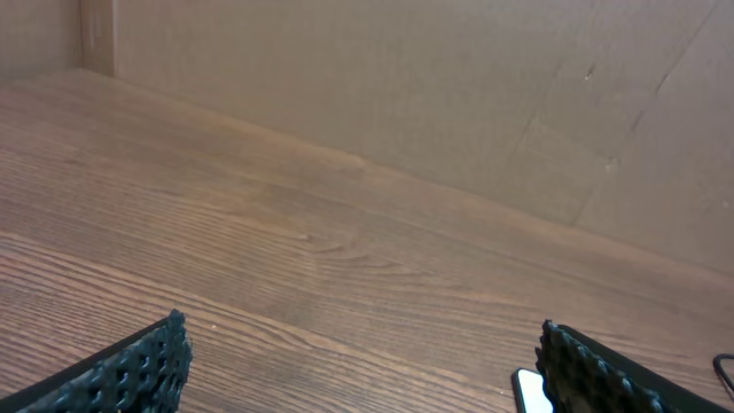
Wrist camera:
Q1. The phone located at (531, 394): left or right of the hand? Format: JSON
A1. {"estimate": "right"}

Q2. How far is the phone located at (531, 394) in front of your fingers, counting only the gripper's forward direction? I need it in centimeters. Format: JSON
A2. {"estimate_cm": 13.1}

